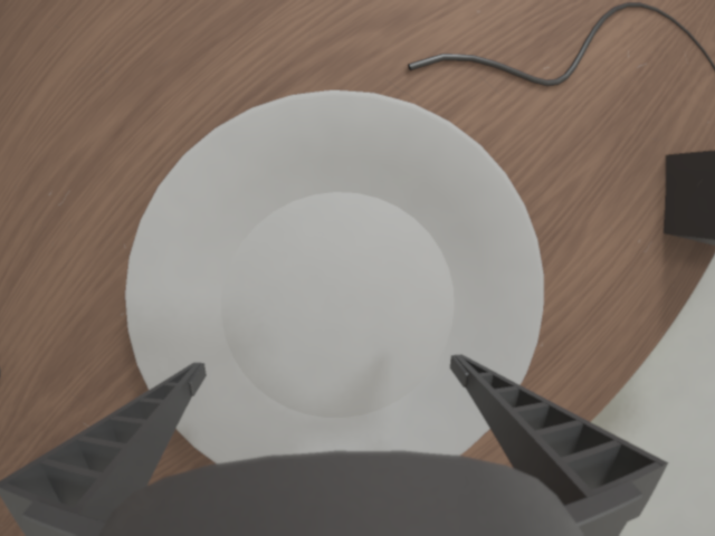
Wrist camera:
the box located at (x=711, y=200) depth estimate: 16.9 cm
closest between the plate located at (x=333, y=279) and the spot at (x=222, y=152): the spot at (x=222, y=152)
nearer item, the spot at (x=430, y=410) vs the spot at (x=261, y=126): the spot at (x=261, y=126)
the spot at (x=325, y=287) observed depth: 19.0 cm
